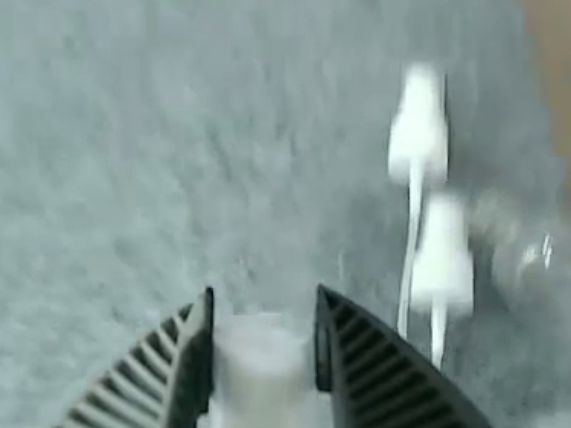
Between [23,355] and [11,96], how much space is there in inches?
4.34

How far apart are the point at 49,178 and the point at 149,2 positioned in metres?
0.088

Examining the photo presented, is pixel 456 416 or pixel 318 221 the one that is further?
pixel 318 221

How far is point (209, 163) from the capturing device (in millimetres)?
274

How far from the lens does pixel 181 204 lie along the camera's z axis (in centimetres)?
27.1

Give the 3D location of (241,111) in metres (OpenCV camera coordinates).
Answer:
(-0.018, -0.041, 0.279)

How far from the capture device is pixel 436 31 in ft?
0.917

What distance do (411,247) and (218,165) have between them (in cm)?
8.3

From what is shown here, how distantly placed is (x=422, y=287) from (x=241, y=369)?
121 mm

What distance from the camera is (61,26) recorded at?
0.305 m

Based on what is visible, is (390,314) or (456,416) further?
(390,314)

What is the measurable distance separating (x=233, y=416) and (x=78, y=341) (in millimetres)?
148

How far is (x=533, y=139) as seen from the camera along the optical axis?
0.259 m

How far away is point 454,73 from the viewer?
0.894ft

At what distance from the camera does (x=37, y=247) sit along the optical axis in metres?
0.274

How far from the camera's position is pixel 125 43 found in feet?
0.975

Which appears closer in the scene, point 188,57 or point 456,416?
point 456,416

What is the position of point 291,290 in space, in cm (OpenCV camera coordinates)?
(0.2, 2.8, 25.4)

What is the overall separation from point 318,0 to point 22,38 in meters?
0.130

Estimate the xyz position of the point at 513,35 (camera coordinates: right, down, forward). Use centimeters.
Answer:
(9.1, -7.1, 27.4)

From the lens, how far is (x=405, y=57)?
278 mm
